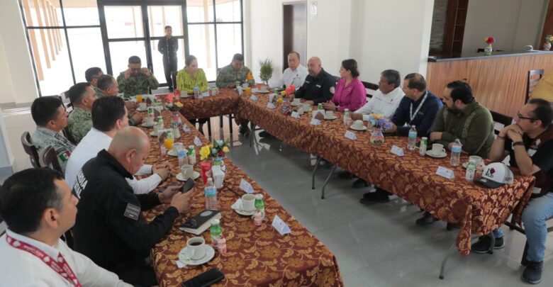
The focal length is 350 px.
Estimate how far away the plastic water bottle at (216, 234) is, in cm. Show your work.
Edges: (214, 219), (217, 247)
Real span ~ 12.9 cm
Span in pixels = sqrt((217 - 214)**2 + (247 - 219)**2) = 28 px
Distance from the camera = focal length * real span / span in pixels = 350 * 12.9 / 28 = 161.2 cm
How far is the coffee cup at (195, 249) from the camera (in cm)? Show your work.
Edges: (196, 236), (196, 260)
Real span ~ 10.4 cm
Span in pixels = 260 - 236 = 24 px
Distance from the camera = focal length * real span / span in pixels = 350 * 10.4 / 24 = 151.7 cm
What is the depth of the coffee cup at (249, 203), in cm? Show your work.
Edges: (248, 193), (248, 211)
Real span ~ 9.8 cm
Span in pixels = 211 - 193 = 18 px
Distance from the camera = focal length * real span / span in pixels = 350 * 9.8 / 18 = 190.6 cm
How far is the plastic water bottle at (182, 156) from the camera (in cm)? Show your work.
Edges: (180, 143), (181, 166)
Real span ~ 16.2 cm
Span in pixels = sqrt((181 - 180)**2 + (166 - 143)**2) = 23 px
Distance from the camera = focal length * real span / span in pixels = 350 * 16.2 / 23 = 246.5 cm
